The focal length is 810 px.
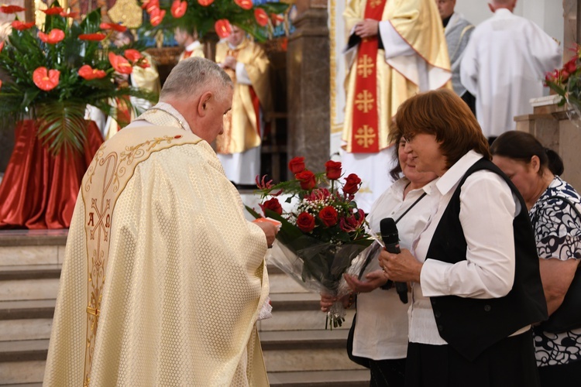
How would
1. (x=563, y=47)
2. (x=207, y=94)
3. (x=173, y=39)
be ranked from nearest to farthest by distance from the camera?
(x=207, y=94) < (x=563, y=47) < (x=173, y=39)

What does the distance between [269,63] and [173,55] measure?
8.10 ft

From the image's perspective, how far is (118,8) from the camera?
13117 mm

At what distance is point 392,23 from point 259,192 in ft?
14.4

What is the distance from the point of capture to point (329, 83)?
9602mm

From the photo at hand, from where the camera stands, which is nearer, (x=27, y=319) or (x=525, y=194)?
(x=525, y=194)

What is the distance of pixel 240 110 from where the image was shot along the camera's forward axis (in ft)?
33.7

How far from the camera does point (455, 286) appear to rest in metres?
2.44

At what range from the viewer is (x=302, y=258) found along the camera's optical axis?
2.96 metres

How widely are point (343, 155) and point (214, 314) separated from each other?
529 centimetres

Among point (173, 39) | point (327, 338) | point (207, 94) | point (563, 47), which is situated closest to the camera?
point (207, 94)

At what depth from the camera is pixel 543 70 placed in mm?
7191

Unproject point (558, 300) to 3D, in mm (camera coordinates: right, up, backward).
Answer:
(922, -370, -2801)

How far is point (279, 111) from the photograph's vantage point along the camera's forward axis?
11.4 m

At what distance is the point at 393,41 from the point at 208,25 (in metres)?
1.68

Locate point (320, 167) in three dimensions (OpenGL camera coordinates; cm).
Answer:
(37, 32, -995)

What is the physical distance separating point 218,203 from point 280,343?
254 cm

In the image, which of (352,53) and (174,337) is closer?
(174,337)

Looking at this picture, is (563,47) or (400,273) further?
(563,47)

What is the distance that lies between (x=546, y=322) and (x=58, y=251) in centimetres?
414

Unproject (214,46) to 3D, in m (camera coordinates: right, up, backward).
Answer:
(-0.72, 1.40, -7.75)

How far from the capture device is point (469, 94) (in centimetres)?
787

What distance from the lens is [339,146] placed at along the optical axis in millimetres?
8664
